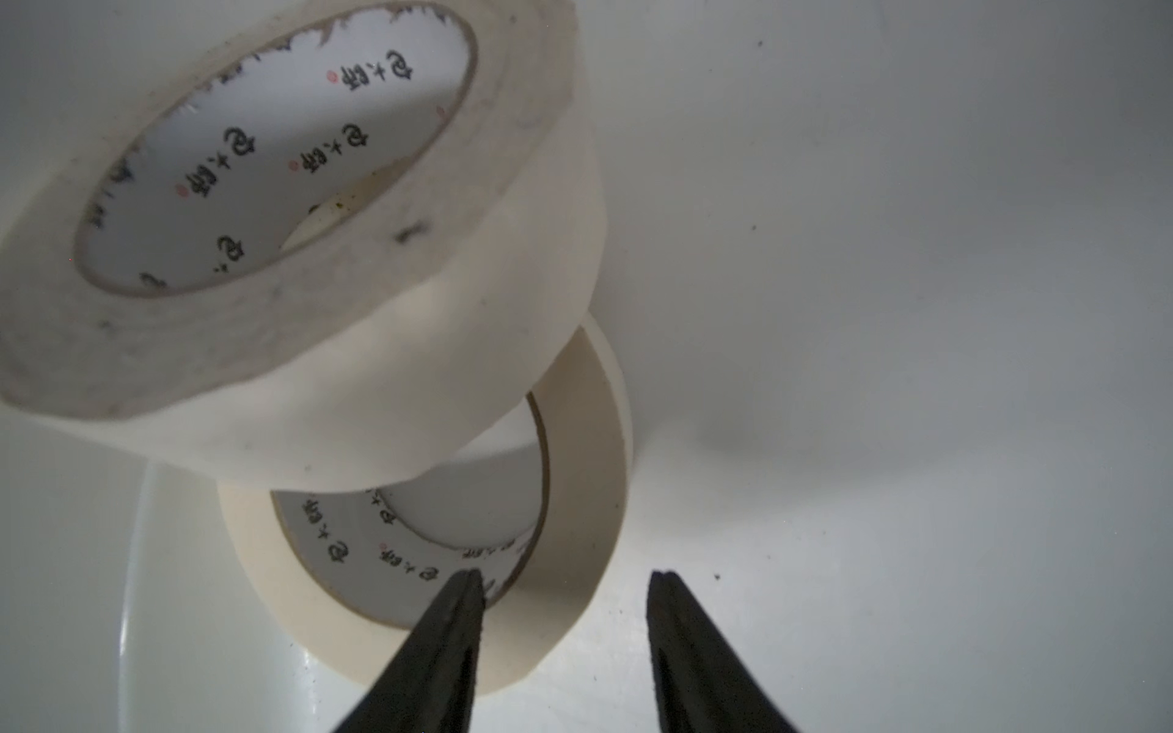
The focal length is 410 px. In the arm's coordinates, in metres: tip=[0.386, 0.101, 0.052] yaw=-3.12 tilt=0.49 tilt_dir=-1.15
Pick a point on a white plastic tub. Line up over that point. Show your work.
White plastic tub: pixel (889, 318)
Going straight down, the gripper lands at: (578, 583)
Offset right in the image ≈ 0.083 m
Offset up in the image ≈ 0.062 m
Image right, in the arm's axes = (cos(yaw), sin(yaw)) = (cos(-3.12), sin(-3.12)) = (-1.000, -0.022)
Image up, in the arm's axes = (-sin(yaw), cos(yaw)) = (0.022, -1.000)
Move = offset right × image right + offset up × image up = 0.083 × (-1.000, -0.022) + 0.062 × (0.022, -1.000) = (-0.082, -0.064) m
New position = tip + move = (0.386, 0.101) + (-0.082, -0.064) = (0.304, 0.037) m
Length of the move = √((-0.082)² + (-0.064)²) = 0.104 m
Already lined up (within 0.02 m)? 0.104 ≥ 0.02, so no
